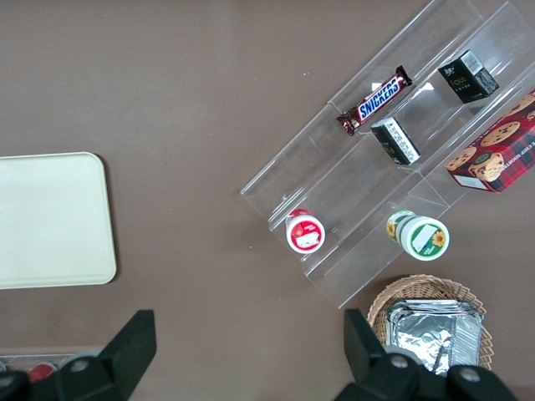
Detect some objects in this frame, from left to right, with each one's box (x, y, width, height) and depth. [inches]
clear plastic tray: [242, 0, 293, 307], 24.4 in
red white round container: [286, 209, 39, 45], 16.9 in
chocolate candy bar: [337, 66, 75, 70], 20.0 in
round wicker basket: [367, 275, 127, 95], 25.0 in
chocolate candy bar: [371, 118, 49, 47], 16.9 in
green white round container: [387, 211, 63, 50], 15.4 in

